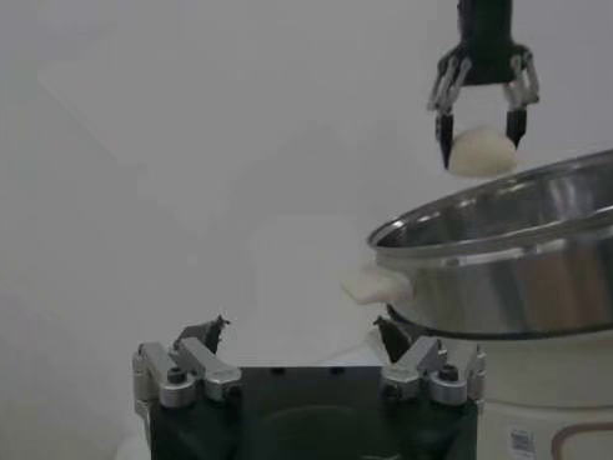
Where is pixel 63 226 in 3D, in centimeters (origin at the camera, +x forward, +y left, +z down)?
(58.2, 36.1, -0.5)

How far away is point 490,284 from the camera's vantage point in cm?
27.6

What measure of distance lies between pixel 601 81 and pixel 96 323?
3.108 ft

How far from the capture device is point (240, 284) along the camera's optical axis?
0.660 meters

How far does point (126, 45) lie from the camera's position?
0.575m

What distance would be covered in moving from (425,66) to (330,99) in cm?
17.2

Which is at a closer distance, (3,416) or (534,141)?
(3,416)

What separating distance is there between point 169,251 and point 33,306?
0.216 metres

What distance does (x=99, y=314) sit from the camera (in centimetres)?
61.0

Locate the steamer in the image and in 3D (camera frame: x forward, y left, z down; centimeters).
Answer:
[539, 264], at (25.9, -14.2, 2.1)

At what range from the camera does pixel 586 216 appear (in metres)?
0.248

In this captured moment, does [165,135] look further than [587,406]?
Yes

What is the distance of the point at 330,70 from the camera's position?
65.6 cm

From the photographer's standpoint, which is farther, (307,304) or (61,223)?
(307,304)

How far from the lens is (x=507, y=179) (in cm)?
49.4

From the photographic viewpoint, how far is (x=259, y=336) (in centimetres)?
67.8

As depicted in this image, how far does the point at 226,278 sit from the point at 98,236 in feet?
0.671

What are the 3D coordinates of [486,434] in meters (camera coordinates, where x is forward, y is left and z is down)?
(0.306, -0.131, 0.149)
